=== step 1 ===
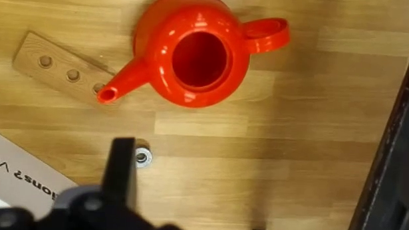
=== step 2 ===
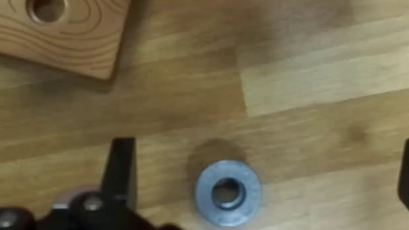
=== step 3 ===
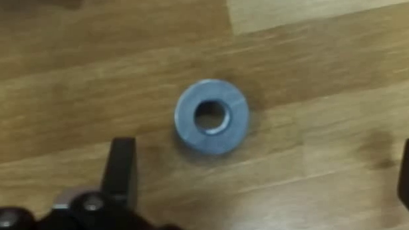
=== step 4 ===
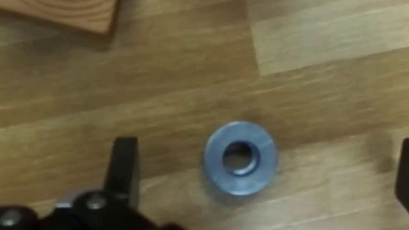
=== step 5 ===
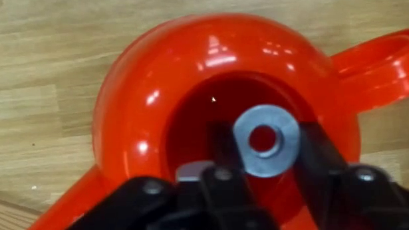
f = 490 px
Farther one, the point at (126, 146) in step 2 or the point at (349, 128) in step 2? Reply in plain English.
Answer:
I think the point at (349, 128) in step 2.
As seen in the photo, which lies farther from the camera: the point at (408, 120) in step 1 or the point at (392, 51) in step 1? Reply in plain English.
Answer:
The point at (392, 51) in step 1, I'd say.
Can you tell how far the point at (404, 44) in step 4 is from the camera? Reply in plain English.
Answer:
Maybe 16.6 cm.
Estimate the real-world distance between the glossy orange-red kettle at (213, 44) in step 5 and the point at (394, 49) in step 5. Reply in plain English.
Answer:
7.1 cm
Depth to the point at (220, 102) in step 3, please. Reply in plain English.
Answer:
That's 15.5 cm.
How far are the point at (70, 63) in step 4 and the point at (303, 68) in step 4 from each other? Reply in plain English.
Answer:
Estimated: 7.7 cm.
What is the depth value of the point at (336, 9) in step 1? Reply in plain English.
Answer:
About 52.6 cm from the camera.
